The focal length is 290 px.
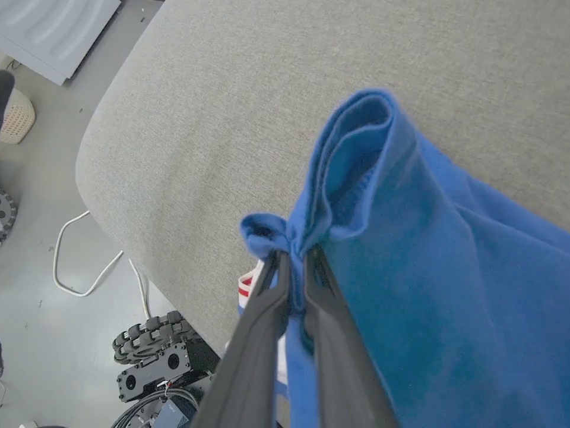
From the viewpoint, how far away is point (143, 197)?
0.321 m

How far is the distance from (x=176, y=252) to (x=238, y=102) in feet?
0.506

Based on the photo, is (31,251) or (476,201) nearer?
(476,201)

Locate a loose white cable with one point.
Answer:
[56,254]

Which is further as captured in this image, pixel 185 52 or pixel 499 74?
pixel 185 52

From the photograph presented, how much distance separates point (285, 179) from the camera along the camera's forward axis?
0.232m

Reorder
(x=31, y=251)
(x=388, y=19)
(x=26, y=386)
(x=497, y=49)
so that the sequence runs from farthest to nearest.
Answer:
1. (x=31, y=251)
2. (x=26, y=386)
3. (x=388, y=19)
4. (x=497, y=49)

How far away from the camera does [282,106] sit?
251 mm

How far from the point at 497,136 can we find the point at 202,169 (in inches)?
9.20

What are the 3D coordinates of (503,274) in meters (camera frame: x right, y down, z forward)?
(0.114, 0.032, 0.147)

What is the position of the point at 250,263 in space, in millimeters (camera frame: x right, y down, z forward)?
(-28, 39, 236)

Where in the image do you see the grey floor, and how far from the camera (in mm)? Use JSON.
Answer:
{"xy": [37, 333], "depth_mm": 1082}

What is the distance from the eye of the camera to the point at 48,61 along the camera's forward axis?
129.1 cm

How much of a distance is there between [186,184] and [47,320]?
46.31 inches

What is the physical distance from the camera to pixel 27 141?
1448 millimetres

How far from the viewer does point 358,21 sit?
0.804 ft

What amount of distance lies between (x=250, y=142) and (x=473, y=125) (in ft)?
0.554

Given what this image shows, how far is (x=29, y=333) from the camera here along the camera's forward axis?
110.0cm

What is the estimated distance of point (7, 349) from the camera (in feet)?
3.719
